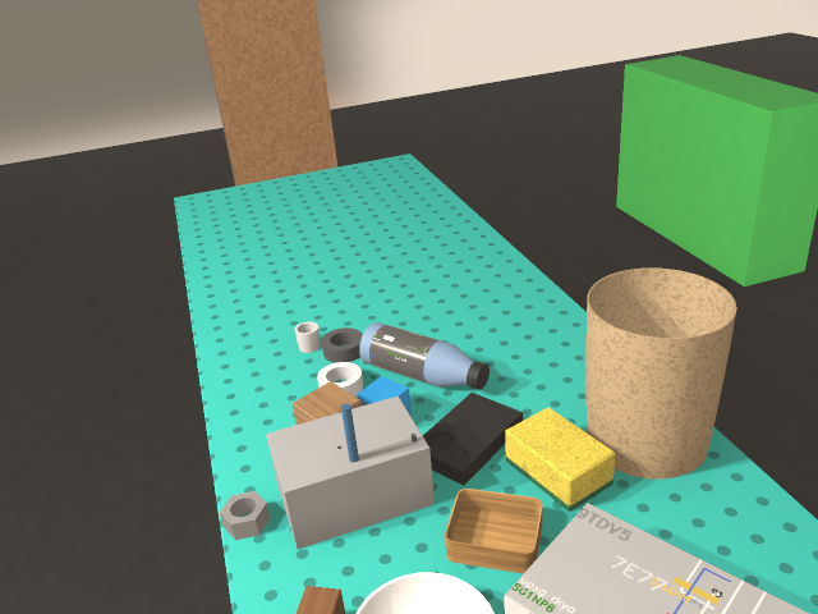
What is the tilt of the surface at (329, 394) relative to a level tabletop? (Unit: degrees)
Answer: About 0°.
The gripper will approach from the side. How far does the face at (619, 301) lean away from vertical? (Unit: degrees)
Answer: About 1°.
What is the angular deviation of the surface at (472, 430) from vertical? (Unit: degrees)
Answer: About 90°.
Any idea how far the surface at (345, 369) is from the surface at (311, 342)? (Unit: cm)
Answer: About 8 cm.
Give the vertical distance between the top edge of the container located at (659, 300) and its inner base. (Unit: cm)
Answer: About 16 cm.
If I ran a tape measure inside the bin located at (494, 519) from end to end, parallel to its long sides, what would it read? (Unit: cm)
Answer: About 8 cm.
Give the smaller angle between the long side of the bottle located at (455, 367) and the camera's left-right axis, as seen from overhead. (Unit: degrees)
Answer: About 34°.
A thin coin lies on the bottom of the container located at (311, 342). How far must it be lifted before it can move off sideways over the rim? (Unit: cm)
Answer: About 2 cm.
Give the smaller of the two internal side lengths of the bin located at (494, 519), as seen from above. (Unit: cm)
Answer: About 6 cm.
